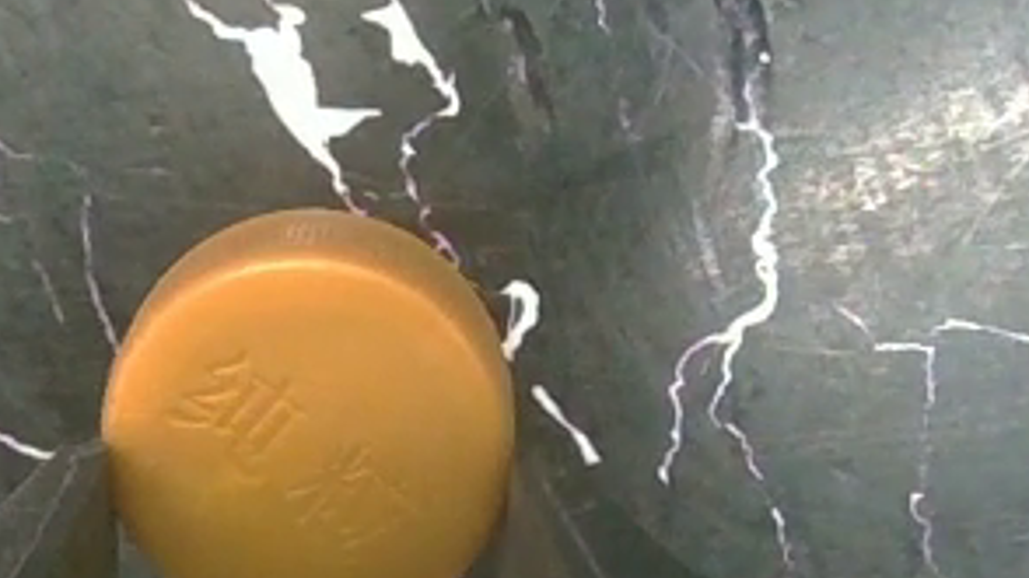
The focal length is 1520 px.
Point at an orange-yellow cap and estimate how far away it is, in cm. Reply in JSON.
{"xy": [306, 394], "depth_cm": 13.8}
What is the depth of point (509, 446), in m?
0.14
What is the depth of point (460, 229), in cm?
16.6
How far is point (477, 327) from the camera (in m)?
0.14
